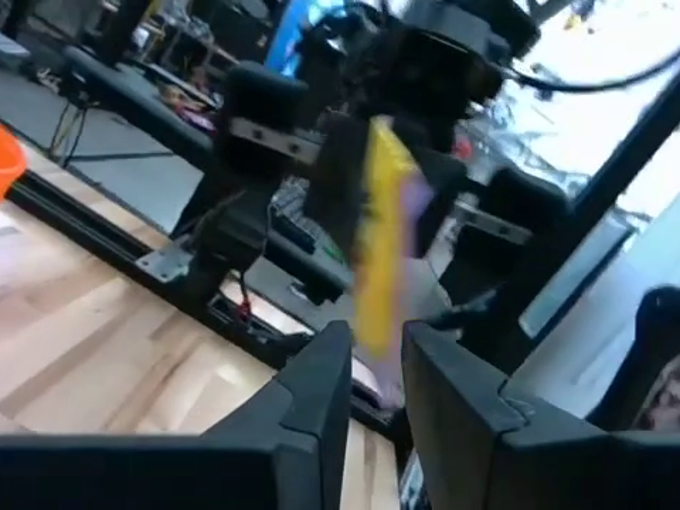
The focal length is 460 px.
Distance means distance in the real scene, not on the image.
### Determine the distance from pixel column 4, row 322 to pixel column 578, row 390.
Pixel column 4, row 322 and pixel column 578, row 390 sit about 4121mm from each other.

### How far is pixel column 578, row 390 from where the picture was taken?
Pixel column 578, row 390 is at a depth of 3715mm.

### Is the distance from the camera to pixel column 4, row 95 smaller than the distance from the camera to pixel column 9, row 298?
No.

### please estimate depth for pixel column 451, row 57
Pixel column 451, row 57 has a depth from the camera of 224mm.

